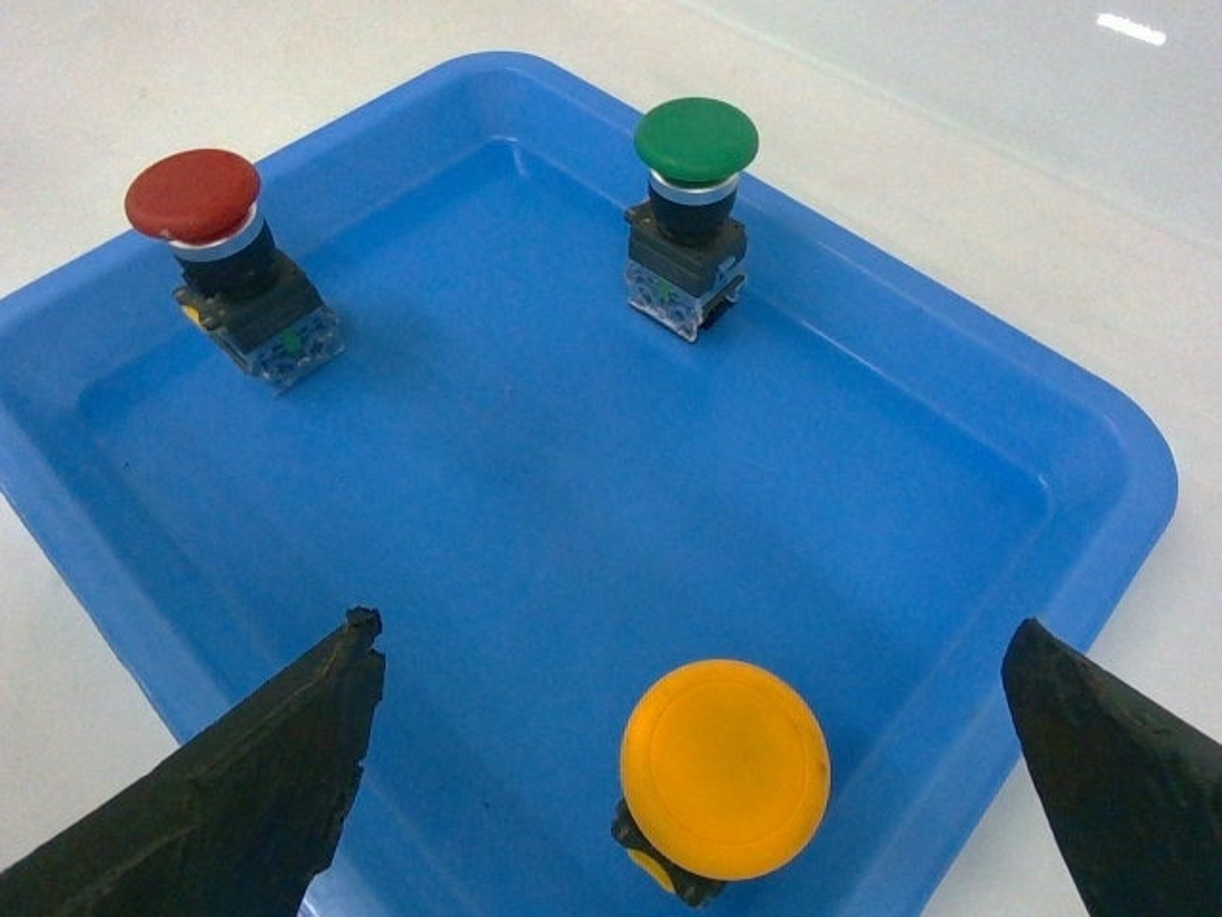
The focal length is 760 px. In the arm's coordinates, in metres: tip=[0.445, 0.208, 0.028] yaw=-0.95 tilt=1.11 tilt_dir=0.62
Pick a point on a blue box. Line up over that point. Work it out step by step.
Blue box: pixel (1070, 409)
Where the gripper would land: (669, 737)
Error right in the picture ≈ 0.129 m
Error up in the picture ≈ 0.112 m
Picture right, in the arm's axes = (cos(yaw), sin(yaw)) = (cos(-0.95), sin(-0.95)) = (0.582, -0.813)
Picture up, in the arm's axes = (-sin(yaw), cos(yaw)) = (0.813, 0.582)
Move = error right * picture right + error up * picture up = 0.129 * (0.582, -0.813) + 0.112 * (0.813, 0.582) = (0.166, -0.040) m
New position = tip + move = (0.445, 0.208) + (0.166, -0.040) = (0.611, 0.168) m
Length of the move = sqrt(0.166^2 + (-0.040)^2) = 0.171 m
Lined up already (within 0.02 m)? 0.171 >= 0.02, so no
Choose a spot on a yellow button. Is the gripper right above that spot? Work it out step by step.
Yellow button: pixel (724, 770)
Where the gripper would land: (669, 737)
Error right in the picture ≈ 0.010 m
Error up in the picture ≈ -0.006 m
Picture right, in the arm's axes = (cos(yaw), sin(yaw)) = (cos(-0.95), sin(-0.95)) = (0.582, -0.813)
Picture up, in the arm's axes = (-sin(yaw), cos(yaw)) = (0.813, 0.582)
Move = error right * picture right + error up * picture up = 0.010 * (0.582, -0.813) + (-0.006) * (0.813, 0.582) = (0.001, -0.012) m
New position = tip + move = (0.445, 0.208) + (0.001, -0.012) = (0.446, 0.196) m
Length of the move = sqrt(0.001^2 + (-0.012)^2) = 0.012 m
Lined up (within 0.02 m)? 0.012 < 0.02, so yes
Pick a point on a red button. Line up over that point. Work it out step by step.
Red button: pixel (193, 197)
Where the gripper would land: (669, 737)
Error right in the picture ≈ -0.135 m
Error up in the picture ≈ 0.147 m
Picture right, in the arm's axes = (cos(yaw), sin(yaw)) = (cos(-0.95), sin(-0.95)) = (0.582, -0.813)
Picture up, in the arm's axes = (-sin(yaw), cos(yaw)) = (0.813, 0.582)
Move = error right * picture right + error up * picture up = -0.135 * (0.582, -0.813) + 0.147 * (0.813, 0.582) = (0.041, 0.195) m
New position = tip + move = (0.445, 0.208) + (0.041, 0.195) = (0.486, 0.403) m
Length of the move = sqrt(0.041^2 + 0.195^2) = 0.199 m
Lined up already (within 0.02 m)? 0.199 >= 0.02, so no
